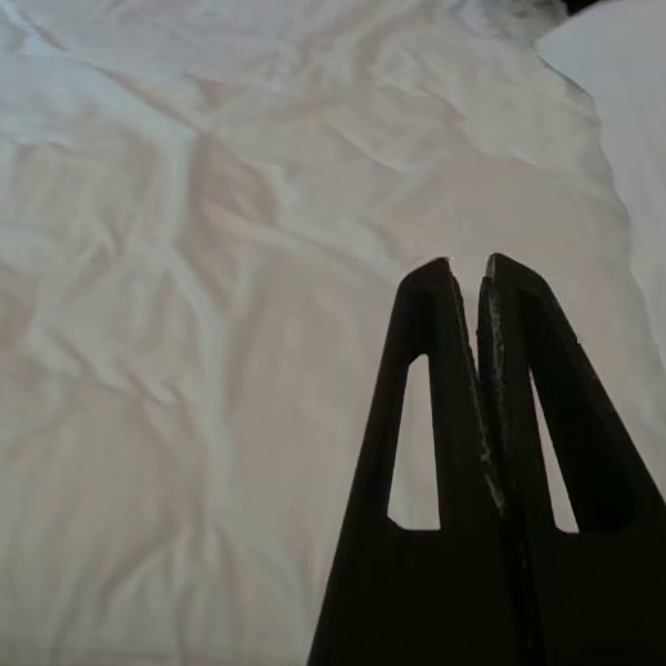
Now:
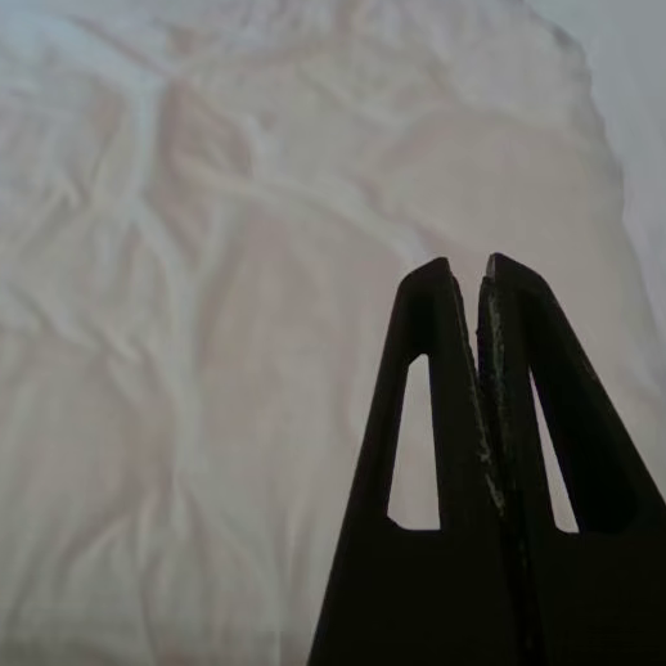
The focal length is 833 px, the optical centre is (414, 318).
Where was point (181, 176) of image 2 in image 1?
[211, 226]
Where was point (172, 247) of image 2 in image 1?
[203, 294]
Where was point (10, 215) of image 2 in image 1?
[52, 264]
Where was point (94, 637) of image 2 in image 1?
[132, 664]
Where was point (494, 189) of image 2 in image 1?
[507, 235]
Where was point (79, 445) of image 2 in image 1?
[117, 483]
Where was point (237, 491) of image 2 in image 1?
[265, 527]
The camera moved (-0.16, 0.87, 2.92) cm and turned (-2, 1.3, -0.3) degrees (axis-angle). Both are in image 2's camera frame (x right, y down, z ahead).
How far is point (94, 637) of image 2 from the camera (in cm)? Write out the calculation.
Match in image 1: (132, 664)
Lens distortion: small
Without the rotation = (132, 664) rotated by (2, -1.3, 0.3) degrees = (113, 631)
Disparity in x = 113 - 94 = 19 px
Pixels from centre = 113 - 414 = -301 px
Depth = (focal length * move right - pixels from centre * move ahead) / disparity = (833 * (-0.16) - (-301) * 2.92) / 19 = (-133.28 - (-878.92)) / 19 = 745.64 / 19 = 39.2 cm
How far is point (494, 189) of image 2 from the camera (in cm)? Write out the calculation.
Match in image 1: (507, 235)
Lens distortion: small
Without the rotation = (507, 235) rotated by (2, -1.3, 0.3) degrees = (489, 206)
Disparity in y = 206 - 189 = 17 px
Pixels from centre = 206 - 318 = -112 px
Depth = (focal length * move down - pixels from centre * move ahead) / disparity = (833 * 0.87 - (-112) * 2.92) / 17 = (724.71 - (-327.04)) / 17 = 1051.75 / 17 = 61.9 cm
